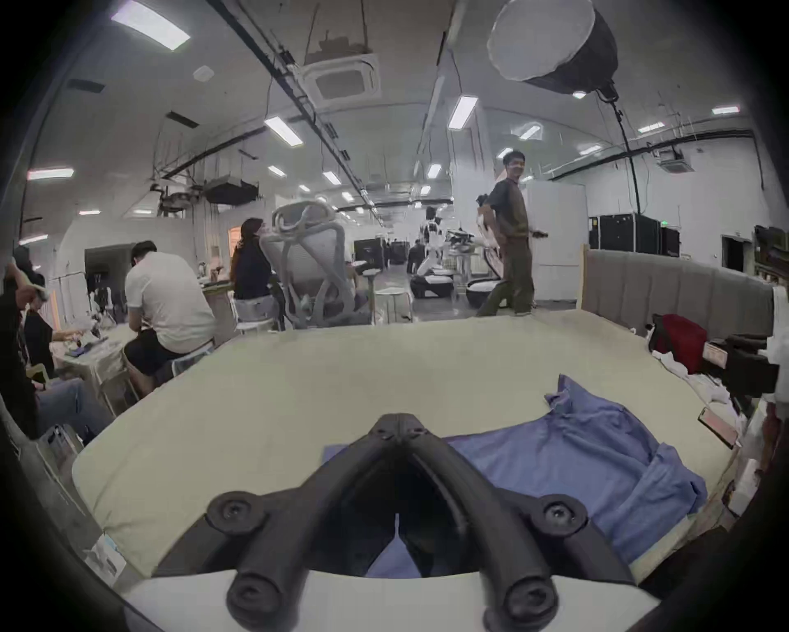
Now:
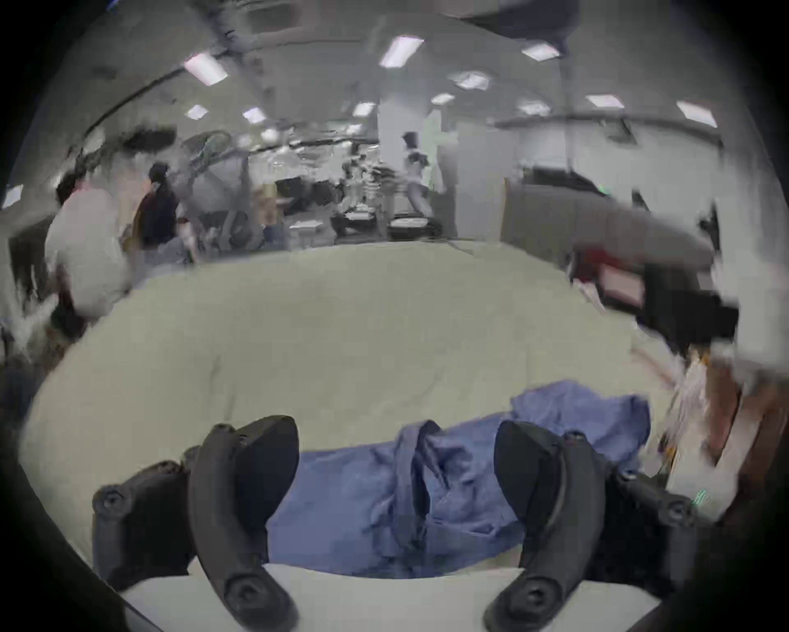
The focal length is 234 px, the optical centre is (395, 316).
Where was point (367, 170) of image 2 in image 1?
[443, 233]
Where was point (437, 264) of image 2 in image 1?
[525, 344]
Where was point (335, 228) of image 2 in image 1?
[414, 290]
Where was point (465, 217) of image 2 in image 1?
[542, 277]
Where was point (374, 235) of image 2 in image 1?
[452, 298]
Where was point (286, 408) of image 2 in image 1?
hidden
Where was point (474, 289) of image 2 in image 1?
[562, 373]
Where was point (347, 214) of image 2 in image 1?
[426, 277]
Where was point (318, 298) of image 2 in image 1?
[420, 384]
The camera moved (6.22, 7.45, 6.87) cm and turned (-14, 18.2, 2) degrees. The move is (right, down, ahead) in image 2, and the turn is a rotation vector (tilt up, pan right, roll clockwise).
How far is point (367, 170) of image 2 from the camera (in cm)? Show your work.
In image 1: (443, 233)
Lens distortion: too large to triangulate
Estimated depth ≈ 316.2 cm
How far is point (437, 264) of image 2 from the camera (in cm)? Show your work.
In image 1: (525, 344)
Lens distortion: too large to triangulate
Estimated depth ≈ 83.9 cm
